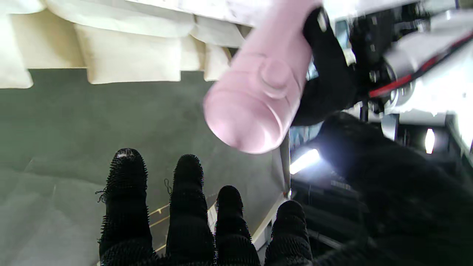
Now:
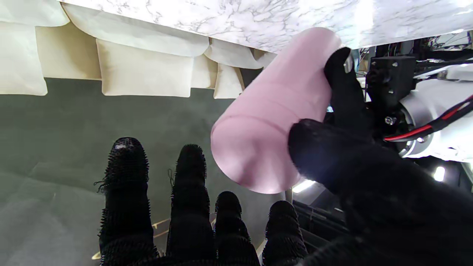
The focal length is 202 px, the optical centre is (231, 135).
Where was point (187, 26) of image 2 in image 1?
[170, 2]
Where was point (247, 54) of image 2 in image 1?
[234, 32]
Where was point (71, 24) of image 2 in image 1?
[47, 9]
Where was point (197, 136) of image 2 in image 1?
[191, 120]
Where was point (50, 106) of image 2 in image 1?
[36, 98]
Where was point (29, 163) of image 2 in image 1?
[24, 159]
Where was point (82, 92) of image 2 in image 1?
[68, 82]
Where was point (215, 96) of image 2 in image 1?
[205, 78]
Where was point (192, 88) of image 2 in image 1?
[181, 71]
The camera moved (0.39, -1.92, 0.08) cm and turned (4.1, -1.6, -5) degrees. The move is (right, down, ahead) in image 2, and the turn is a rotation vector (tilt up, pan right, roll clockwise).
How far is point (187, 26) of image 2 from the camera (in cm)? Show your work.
Match in image 1: (170, 2)
Lens distortion: small
Without the rotation = (170, 2) rotated by (-4.1, 1.6, 5) degrees = (189, 18)
Shift in y = 18 − 26 = -8 px, too small to triangulate
Depth ≈ 51.2 cm
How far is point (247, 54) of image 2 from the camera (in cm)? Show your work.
Match in image 1: (234, 32)
Lens distortion: small
Without the rotation = (234, 32) rotated by (-4.1, 1.6, 5) degrees = (248, 50)
Shift in y = 50 − 54 = -4 px, too small to triangulate
Depth ≈ 98.2 cm
